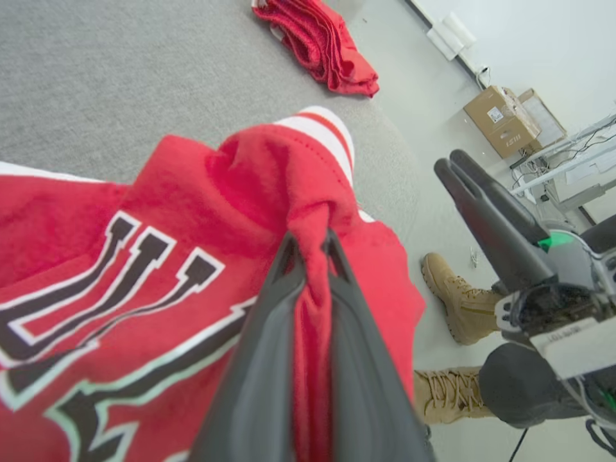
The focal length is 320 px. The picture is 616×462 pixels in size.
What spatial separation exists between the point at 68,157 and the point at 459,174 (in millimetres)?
206

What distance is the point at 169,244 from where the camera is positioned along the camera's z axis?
124 mm

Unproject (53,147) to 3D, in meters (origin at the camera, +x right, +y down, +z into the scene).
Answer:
(-0.128, -0.042, 0.150)

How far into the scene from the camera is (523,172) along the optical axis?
242.3cm

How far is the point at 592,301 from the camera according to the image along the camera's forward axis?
0.144 meters

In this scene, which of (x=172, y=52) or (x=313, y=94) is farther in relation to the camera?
(x=313, y=94)

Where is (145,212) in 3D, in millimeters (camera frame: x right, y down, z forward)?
(-68, -8, 130)

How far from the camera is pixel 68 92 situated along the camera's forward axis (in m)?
0.167

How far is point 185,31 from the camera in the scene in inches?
10.18

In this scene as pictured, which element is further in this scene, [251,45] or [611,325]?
[251,45]

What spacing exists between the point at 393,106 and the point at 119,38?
5.679 ft

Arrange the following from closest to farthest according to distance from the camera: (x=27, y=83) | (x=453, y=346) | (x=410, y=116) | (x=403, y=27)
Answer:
(x=27, y=83) < (x=453, y=346) < (x=410, y=116) < (x=403, y=27)

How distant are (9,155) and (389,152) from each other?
1.288ft

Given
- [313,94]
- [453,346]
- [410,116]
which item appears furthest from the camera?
[410,116]

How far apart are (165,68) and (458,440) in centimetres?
102.5

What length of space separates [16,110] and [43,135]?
1.9 cm

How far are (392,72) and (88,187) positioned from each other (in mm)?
2201

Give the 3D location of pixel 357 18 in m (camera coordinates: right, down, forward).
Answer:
(0.348, -1.479, 2.122)

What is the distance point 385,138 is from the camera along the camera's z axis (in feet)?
1.431

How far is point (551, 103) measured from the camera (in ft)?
9.113

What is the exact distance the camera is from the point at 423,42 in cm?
287.6

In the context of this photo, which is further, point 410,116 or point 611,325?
point 410,116

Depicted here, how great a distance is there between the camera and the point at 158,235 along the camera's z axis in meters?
0.125
